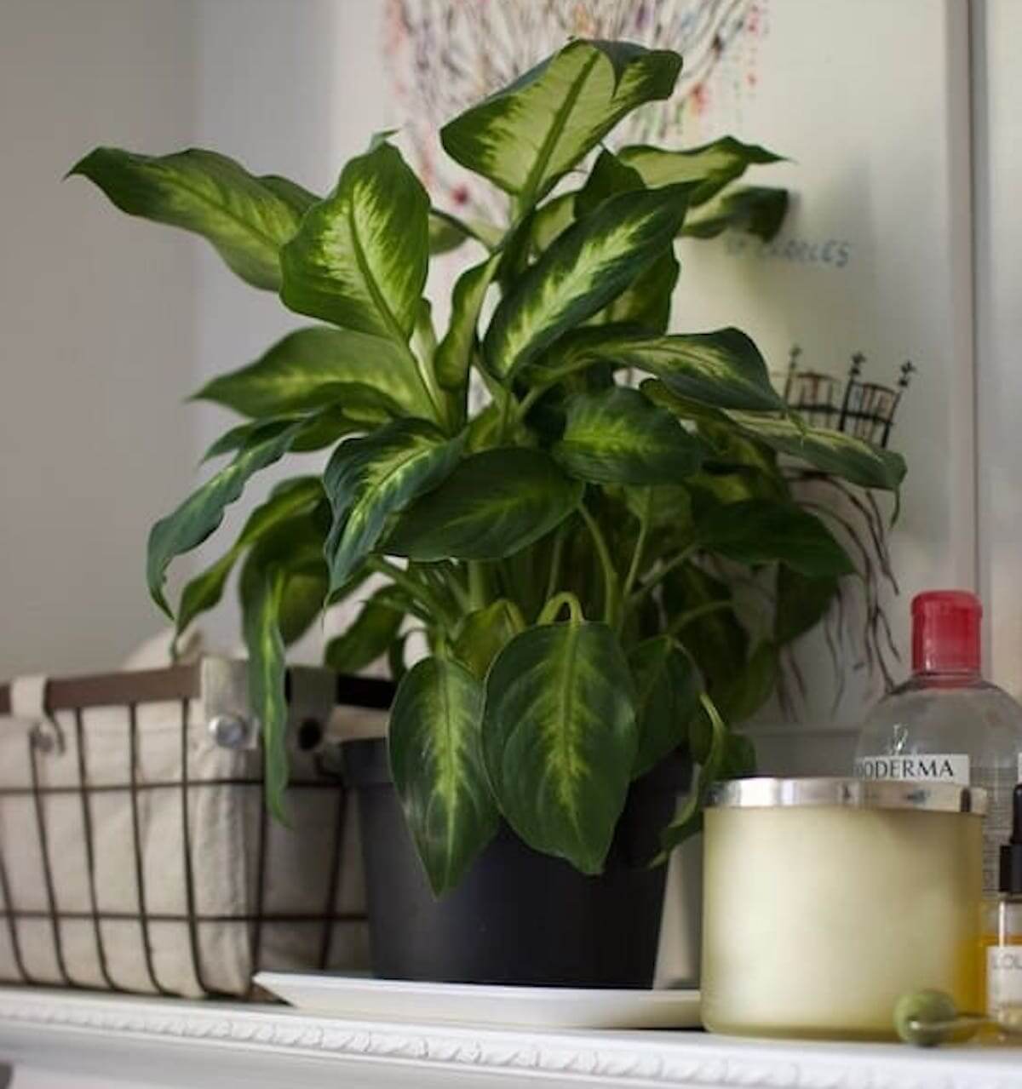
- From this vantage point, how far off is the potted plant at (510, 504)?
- 126.8 cm
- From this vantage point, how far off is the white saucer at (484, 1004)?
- 124.6 cm
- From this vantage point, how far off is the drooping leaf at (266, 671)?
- 138.0 cm
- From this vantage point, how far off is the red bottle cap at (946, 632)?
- 126.4 cm
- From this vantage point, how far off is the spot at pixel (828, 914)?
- 115.6 cm
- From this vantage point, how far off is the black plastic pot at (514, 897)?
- 128.8 cm
